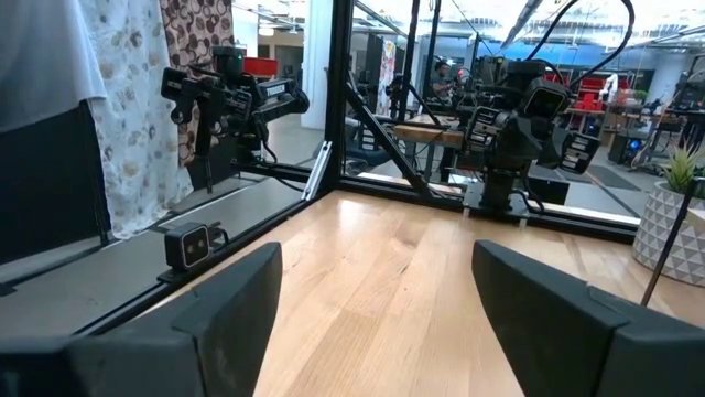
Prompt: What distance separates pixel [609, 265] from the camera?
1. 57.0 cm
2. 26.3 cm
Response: 1

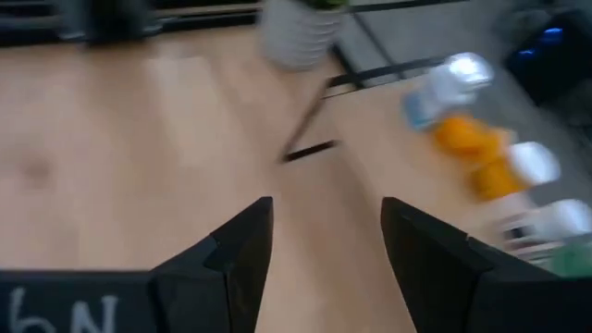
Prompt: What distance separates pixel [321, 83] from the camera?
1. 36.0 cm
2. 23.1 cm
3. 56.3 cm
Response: 3

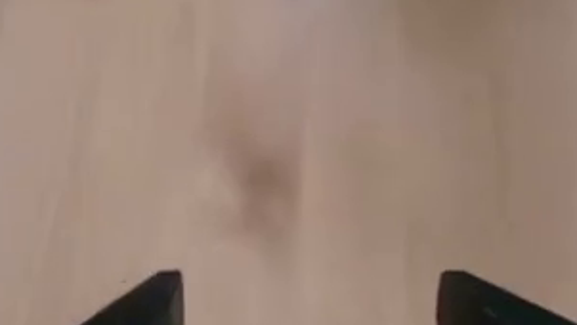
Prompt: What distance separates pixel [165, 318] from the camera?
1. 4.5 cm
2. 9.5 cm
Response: 2

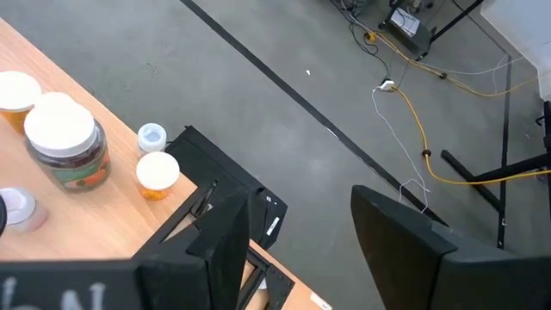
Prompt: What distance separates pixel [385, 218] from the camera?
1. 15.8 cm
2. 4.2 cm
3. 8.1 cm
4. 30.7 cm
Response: 3

